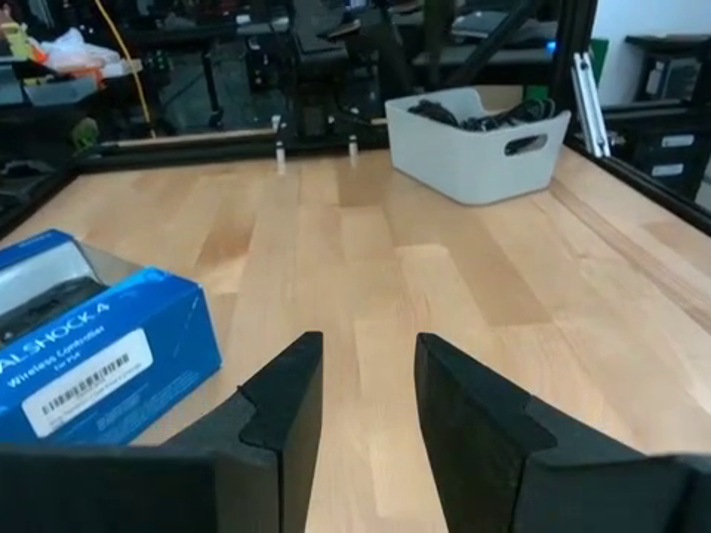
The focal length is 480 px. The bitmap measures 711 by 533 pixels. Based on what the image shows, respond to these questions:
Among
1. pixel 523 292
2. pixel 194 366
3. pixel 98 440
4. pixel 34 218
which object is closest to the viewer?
pixel 98 440

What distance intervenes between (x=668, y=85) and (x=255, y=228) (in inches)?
130.51

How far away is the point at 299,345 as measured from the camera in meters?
0.096

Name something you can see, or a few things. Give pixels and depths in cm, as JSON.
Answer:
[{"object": "blue box", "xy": [27, 372], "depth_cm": 22.3}]

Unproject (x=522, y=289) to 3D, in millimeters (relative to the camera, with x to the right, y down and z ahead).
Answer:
(132, 18, 389)

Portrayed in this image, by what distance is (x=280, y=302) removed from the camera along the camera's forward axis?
15.22 inches

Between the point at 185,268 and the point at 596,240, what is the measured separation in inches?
15.03

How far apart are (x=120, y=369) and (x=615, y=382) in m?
0.289

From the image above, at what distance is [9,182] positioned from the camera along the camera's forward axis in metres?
2.857

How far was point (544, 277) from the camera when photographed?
403 millimetres

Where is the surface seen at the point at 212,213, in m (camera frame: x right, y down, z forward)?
(-0.167, -0.061, 0.551)

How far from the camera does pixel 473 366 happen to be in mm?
86

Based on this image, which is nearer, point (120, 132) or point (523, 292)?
point (523, 292)

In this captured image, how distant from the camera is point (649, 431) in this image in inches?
10.53

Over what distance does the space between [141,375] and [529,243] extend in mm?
350

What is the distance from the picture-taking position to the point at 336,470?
251 mm

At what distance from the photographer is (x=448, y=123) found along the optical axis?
544mm

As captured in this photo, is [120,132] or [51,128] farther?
[51,128]
